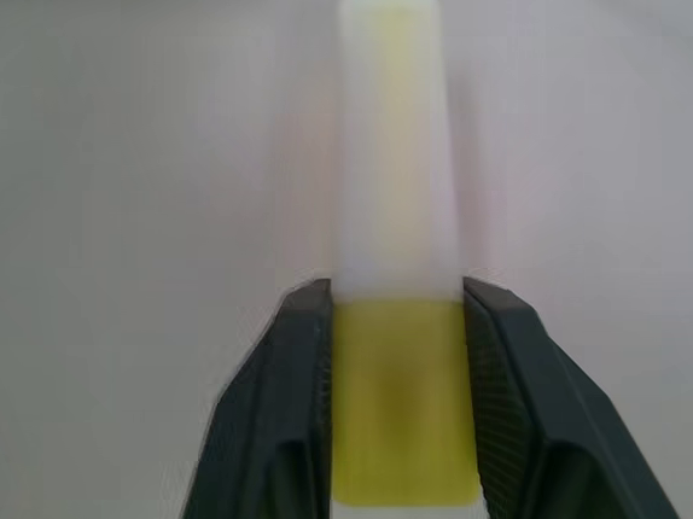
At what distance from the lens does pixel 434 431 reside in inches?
3.05

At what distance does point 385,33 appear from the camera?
0.328ft

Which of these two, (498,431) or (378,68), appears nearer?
(498,431)

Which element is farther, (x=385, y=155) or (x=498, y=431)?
(x=385, y=155)

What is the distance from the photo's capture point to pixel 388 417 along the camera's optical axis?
0.256ft

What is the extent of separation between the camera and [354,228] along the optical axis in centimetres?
8.9

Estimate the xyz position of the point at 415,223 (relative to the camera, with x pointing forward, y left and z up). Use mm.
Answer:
(88, -13, 7)

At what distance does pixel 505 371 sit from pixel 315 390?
1.01 inches

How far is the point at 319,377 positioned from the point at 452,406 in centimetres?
2.6

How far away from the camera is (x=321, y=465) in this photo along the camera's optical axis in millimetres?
62

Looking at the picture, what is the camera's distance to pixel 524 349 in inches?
2.61

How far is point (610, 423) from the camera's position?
0.061m

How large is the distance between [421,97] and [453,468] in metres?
0.070

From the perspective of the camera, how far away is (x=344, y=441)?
78mm

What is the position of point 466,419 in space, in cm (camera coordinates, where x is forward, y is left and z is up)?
(7.8, -2.0, -2.6)

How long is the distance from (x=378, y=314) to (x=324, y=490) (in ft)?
0.096

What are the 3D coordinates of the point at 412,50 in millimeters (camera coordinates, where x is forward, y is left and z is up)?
(99, -14, 44)

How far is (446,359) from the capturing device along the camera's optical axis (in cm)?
8.0

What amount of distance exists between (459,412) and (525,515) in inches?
0.71
